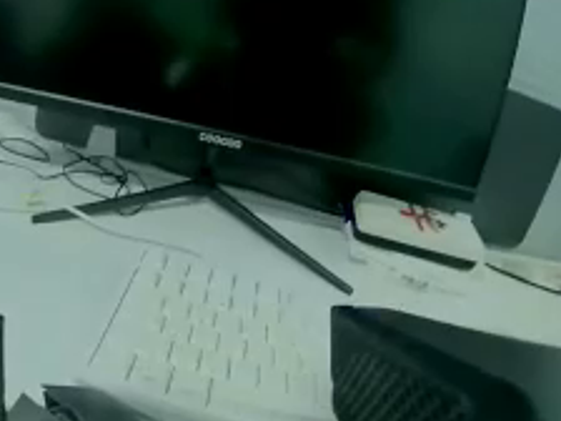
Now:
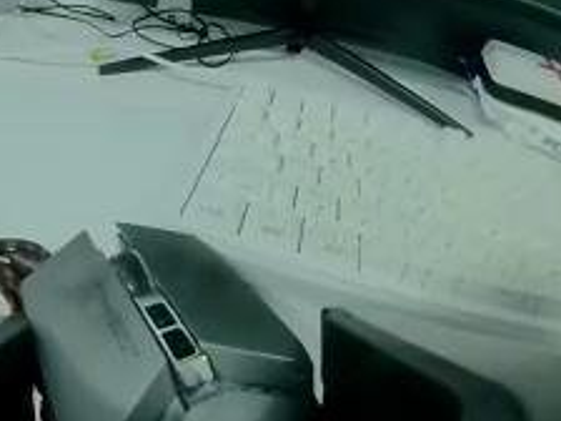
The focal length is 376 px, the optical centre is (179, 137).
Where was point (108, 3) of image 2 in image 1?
[44, 140]
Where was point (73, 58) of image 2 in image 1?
[10, 203]
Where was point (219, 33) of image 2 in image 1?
[135, 184]
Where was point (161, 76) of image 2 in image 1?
[84, 225]
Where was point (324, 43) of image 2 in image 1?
[220, 196]
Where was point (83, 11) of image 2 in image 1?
[21, 149]
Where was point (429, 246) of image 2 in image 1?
[264, 387]
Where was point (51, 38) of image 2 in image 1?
out of view
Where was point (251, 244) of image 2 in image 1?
[135, 388]
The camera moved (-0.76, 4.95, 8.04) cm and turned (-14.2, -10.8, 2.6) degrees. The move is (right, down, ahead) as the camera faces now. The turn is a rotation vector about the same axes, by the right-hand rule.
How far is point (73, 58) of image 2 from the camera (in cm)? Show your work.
In image 1: (10, 203)
Lens distortion: too large to triangulate
Depth by eye ≈ 32.7 cm
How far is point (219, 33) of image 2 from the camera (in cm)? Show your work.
In image 1: (135, 184)
Lens distortion: small
Without the rotation = (135, 184) rotated by (14.2, 10.8, -2.6) degrees = (207, 90)
Disparity in y = 90 - 33 = 57 px
Pixels from centre = 90 - 137 = -47 px
Depth = (focal length × move down - pixels from centre × move ahead) / disparity = (376 × 4.95 - (-47) × 8.04) / 57 = (1861.2 - (-377.88)) / 57 = 2239.08 / 57 = 39.3 cm
